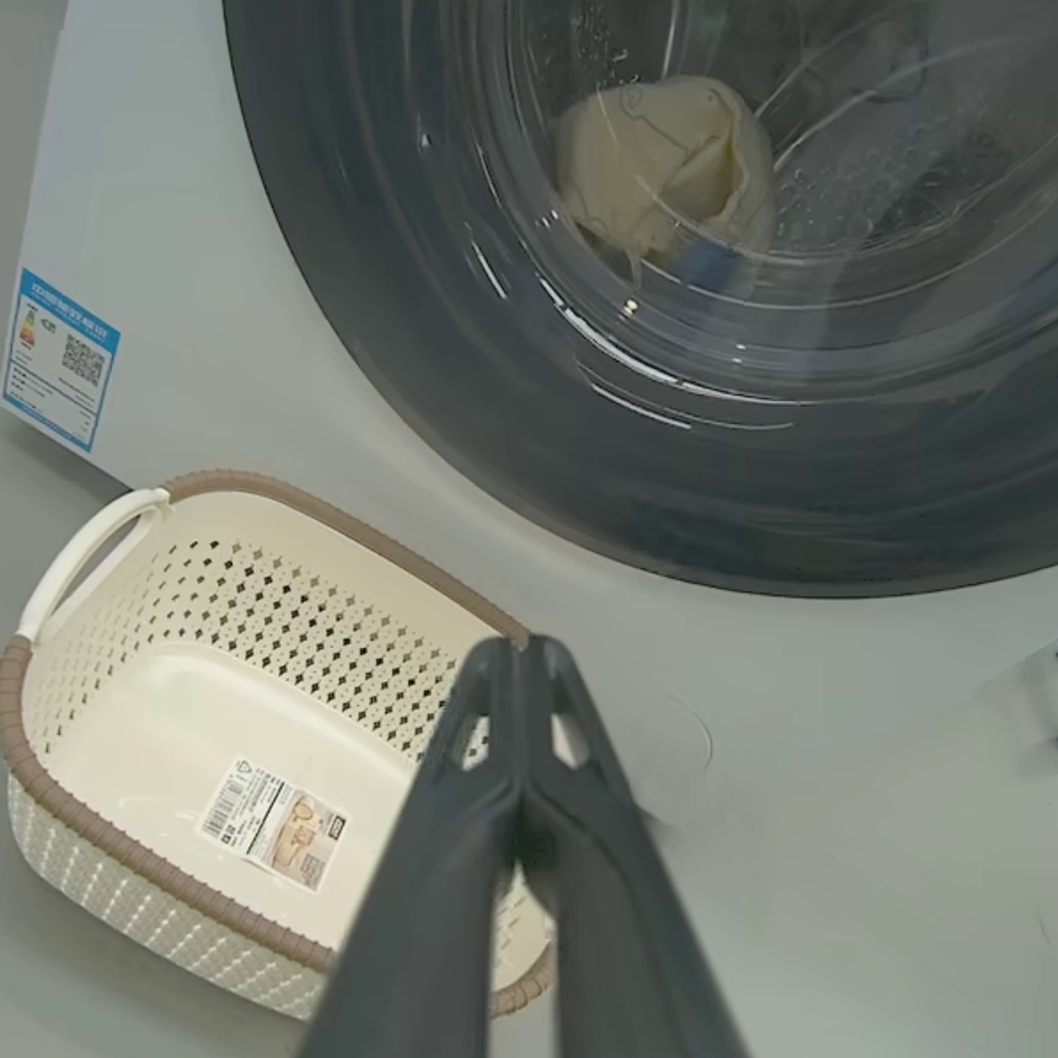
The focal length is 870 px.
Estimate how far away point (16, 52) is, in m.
0.879
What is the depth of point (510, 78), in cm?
38.6
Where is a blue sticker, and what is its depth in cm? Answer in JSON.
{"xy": [63, 339], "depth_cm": 52.0}
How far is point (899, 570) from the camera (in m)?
0.407
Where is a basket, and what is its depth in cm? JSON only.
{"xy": [221, 682], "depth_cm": 55.6}
